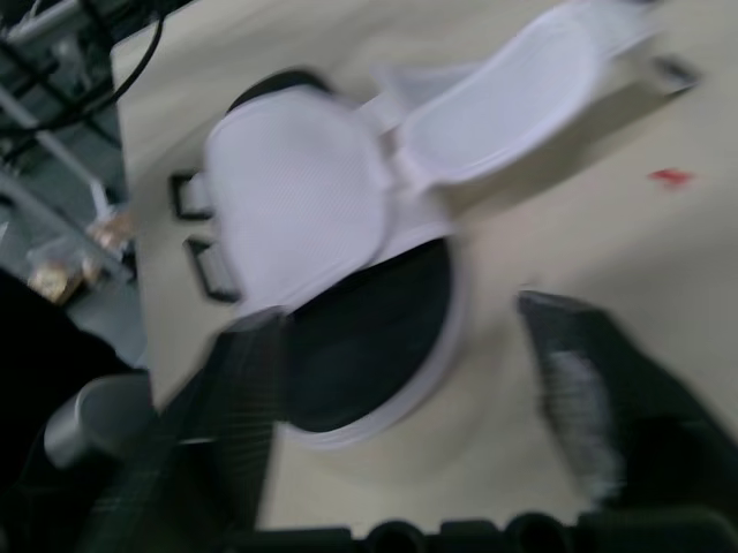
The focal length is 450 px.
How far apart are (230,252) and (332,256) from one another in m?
0.049

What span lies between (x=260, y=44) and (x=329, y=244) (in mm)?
305

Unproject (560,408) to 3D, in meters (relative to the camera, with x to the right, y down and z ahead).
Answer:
(0.035, 0.024, 0.082)

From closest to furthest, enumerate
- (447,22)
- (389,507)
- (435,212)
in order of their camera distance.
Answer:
1. (389,507)
2. (435,212)
3. (447,22)

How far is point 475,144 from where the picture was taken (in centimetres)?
16.8

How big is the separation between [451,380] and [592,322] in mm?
89

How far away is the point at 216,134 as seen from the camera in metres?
0.212

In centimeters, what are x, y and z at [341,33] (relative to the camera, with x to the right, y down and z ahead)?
(-2.4, -19.9, 36.2)

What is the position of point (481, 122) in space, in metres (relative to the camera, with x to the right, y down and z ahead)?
(0.042, -0.059, 0.170)

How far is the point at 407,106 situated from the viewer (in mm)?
200

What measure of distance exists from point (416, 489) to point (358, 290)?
0.079 meters

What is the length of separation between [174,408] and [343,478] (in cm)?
10.1

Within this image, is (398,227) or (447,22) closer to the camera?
(398,227)

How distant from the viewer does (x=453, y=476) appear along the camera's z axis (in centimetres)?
14.5

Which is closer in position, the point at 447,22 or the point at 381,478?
the point at 381,478

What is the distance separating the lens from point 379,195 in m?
0.182

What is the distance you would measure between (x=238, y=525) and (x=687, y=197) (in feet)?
0.647

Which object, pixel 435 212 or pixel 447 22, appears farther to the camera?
pixel 447 22

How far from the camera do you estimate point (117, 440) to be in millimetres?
378

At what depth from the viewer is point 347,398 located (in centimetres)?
16.5

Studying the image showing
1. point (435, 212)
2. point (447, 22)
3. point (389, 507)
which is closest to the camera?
point (389, 507)

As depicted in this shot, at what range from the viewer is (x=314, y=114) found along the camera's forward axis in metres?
0.202

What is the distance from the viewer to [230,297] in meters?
0.189
